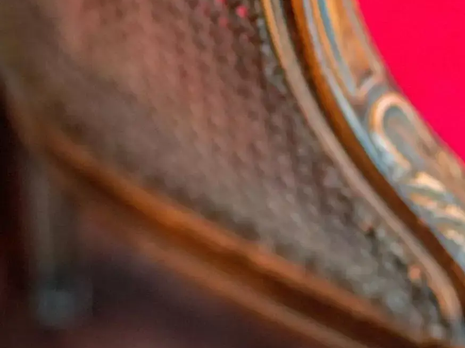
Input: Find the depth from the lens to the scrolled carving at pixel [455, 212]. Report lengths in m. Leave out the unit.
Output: 0.761
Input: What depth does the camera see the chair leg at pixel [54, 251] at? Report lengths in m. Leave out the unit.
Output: 1.200
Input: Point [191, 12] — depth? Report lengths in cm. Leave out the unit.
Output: 78.8
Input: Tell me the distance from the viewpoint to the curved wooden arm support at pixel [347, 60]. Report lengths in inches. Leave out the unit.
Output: 28.7
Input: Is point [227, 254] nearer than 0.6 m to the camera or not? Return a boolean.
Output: false
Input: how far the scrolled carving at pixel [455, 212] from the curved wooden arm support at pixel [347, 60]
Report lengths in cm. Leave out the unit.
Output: 9.0
